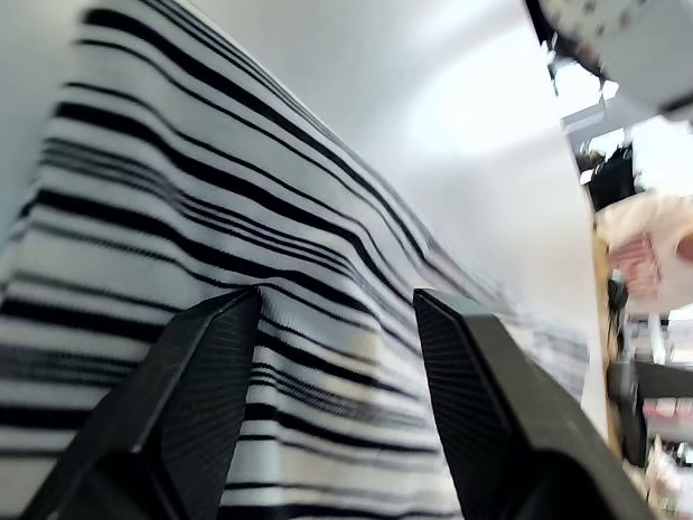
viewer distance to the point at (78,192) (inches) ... 2.9
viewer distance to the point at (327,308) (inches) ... 4.5
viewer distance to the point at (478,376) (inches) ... 2.3
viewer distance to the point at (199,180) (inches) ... 3.5
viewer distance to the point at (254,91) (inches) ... 4.4
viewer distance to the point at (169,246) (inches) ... 3.2
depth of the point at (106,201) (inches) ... 3.0
